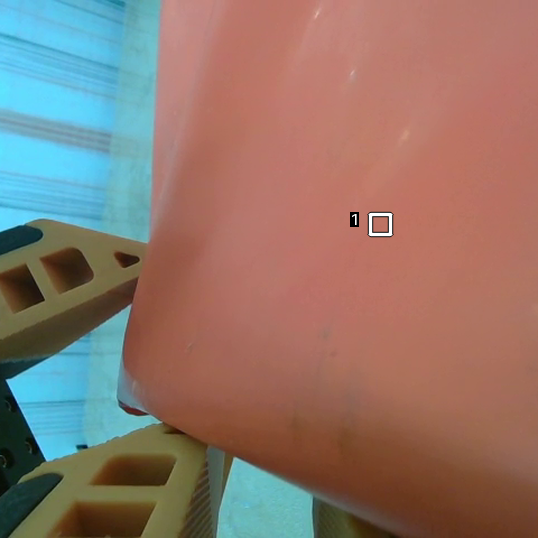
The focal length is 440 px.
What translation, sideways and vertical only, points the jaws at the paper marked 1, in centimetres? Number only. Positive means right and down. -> +1.3, -5.3
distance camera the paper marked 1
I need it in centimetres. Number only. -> 5.3
